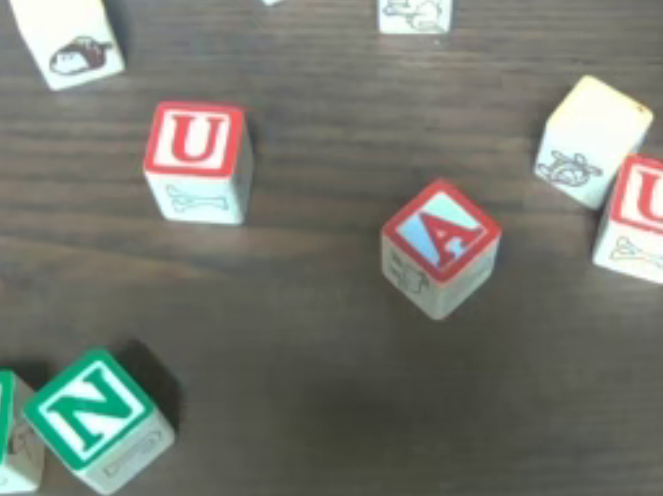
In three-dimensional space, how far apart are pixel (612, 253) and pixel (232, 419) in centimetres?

14.4

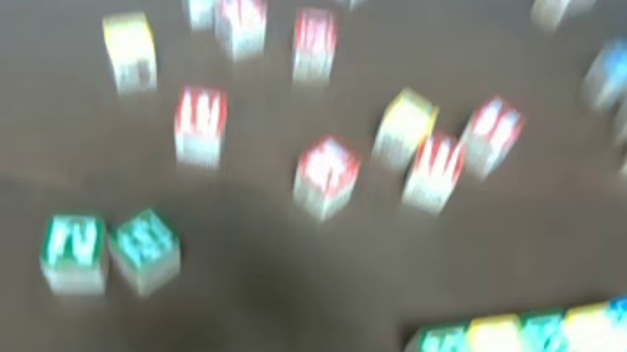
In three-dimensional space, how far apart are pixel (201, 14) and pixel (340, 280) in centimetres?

25.1

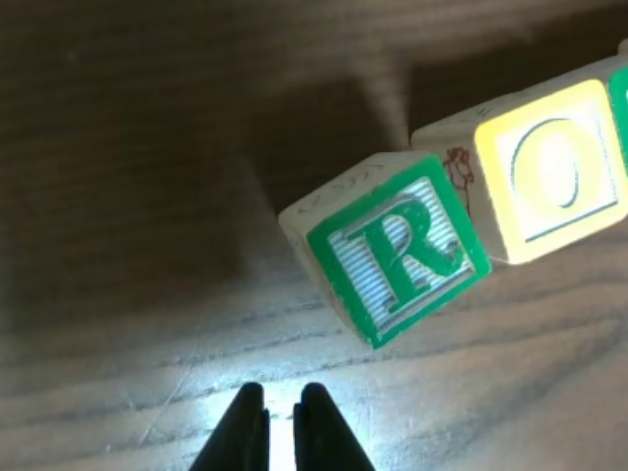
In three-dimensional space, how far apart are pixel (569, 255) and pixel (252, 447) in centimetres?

10.7

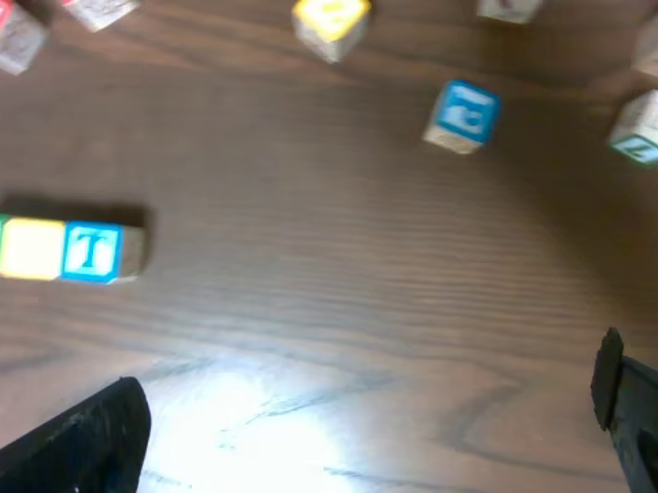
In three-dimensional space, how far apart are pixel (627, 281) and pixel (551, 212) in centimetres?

6.7

